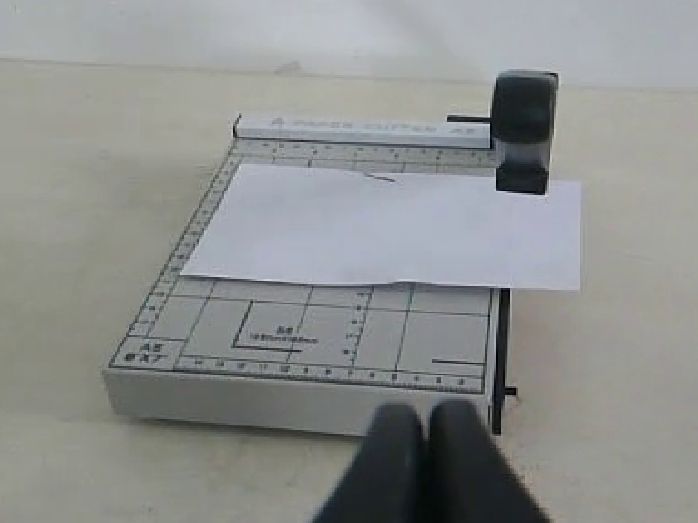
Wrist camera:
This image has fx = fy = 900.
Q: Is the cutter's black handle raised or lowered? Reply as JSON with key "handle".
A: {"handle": "raised"}
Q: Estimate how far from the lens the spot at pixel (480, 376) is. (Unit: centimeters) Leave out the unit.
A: 39.7
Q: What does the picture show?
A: A sheet of white paper lies across a paper cutter with a black handle on a pale surface, with dark gripper fingers at the bottom edge.
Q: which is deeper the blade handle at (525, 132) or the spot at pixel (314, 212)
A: spot at pixel (314, 212)
